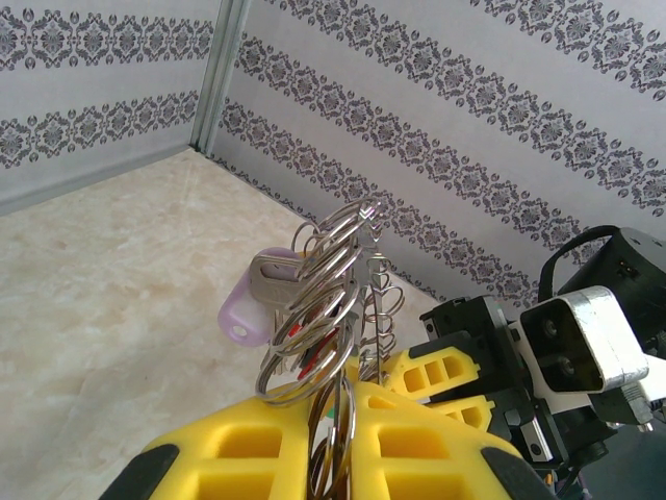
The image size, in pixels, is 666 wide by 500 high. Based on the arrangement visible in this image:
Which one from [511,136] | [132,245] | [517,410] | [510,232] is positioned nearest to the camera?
[517,410]

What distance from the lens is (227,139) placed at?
894 mm

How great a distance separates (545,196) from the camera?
69.3 cm

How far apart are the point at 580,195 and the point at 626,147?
0.09m

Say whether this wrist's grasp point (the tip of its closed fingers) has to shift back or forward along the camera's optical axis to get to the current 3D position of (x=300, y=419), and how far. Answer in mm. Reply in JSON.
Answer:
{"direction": "back", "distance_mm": 19}

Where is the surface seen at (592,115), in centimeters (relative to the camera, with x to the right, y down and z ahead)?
(40.7, -21.1, 61.9)

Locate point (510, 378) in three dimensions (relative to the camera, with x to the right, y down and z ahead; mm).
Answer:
(100, 68, 220)

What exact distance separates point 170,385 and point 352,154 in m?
0.54

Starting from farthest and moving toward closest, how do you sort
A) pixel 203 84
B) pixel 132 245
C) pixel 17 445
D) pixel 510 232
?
pixel 203 84 > pixel 510 232 > pixel 132 245 > pixel 17 445

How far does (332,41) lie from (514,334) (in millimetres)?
651

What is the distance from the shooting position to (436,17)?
2.110ft

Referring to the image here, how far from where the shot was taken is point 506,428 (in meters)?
0.21

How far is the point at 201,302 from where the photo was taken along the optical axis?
0.55m

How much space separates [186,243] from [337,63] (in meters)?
0.42

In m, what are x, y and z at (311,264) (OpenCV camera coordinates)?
(-0.003, 0.002, 0.090)

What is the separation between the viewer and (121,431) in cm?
39.4

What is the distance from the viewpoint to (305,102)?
79.0 cm

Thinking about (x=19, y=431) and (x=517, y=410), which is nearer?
(x=517, y=410)

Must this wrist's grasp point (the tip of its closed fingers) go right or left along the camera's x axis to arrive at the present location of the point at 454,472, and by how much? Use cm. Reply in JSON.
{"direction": "right", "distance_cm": 1.8}

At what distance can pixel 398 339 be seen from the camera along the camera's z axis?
65.3 cm

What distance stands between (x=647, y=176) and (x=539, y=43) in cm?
26.4

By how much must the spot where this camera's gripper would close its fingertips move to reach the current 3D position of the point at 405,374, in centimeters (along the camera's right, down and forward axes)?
(4.0, 2.9, 11.9)

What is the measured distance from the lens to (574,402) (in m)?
0.19

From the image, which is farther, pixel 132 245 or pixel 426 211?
pixel 426 211

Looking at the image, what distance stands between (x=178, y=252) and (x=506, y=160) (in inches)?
21.86

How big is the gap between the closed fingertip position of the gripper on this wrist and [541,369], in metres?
0.16

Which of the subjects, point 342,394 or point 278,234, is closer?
point 342,394
